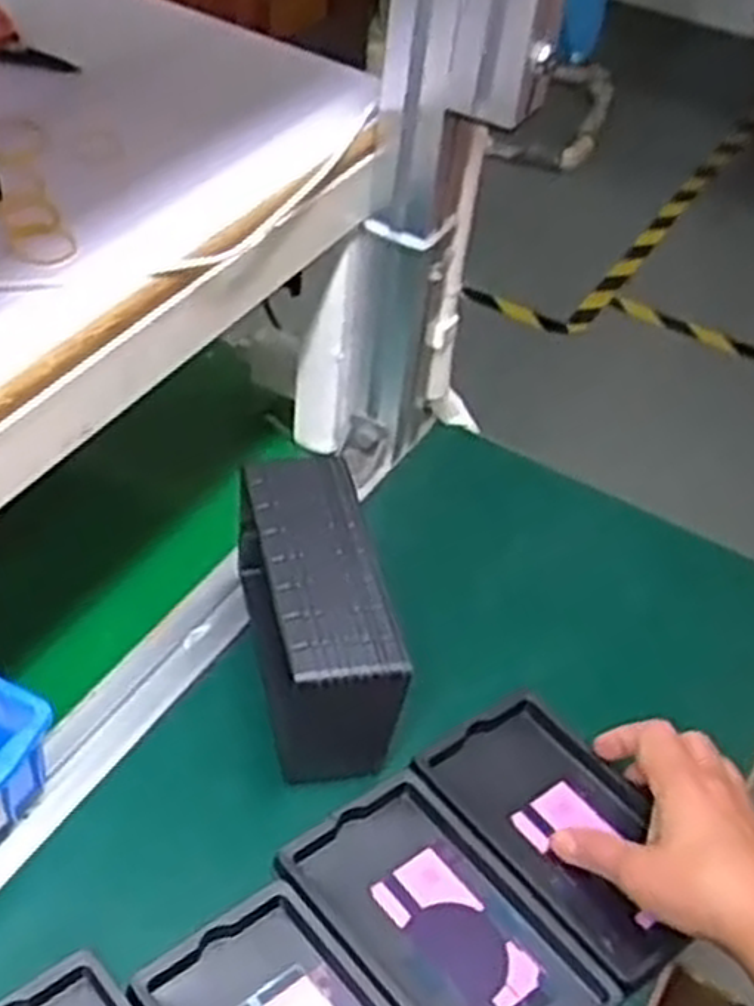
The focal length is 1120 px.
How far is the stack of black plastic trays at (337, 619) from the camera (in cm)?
62.3
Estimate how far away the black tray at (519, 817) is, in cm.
59.5
